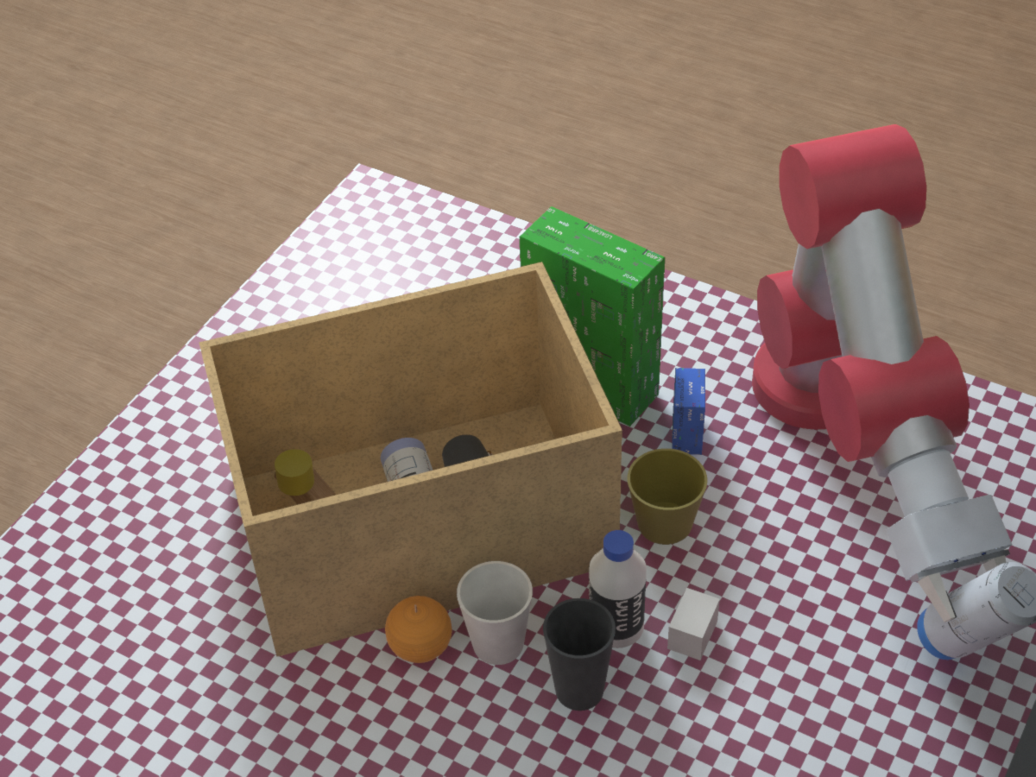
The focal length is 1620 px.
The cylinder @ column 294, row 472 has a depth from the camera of 1.74 metres.
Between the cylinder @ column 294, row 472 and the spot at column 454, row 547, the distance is 0.20 metres.
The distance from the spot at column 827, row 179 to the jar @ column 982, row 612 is 0.45 metres.
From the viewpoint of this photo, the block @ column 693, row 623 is 1.66 metres away.
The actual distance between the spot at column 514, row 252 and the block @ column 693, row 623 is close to 0.64 metres.
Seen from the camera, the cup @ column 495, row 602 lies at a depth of 1.70 metres.
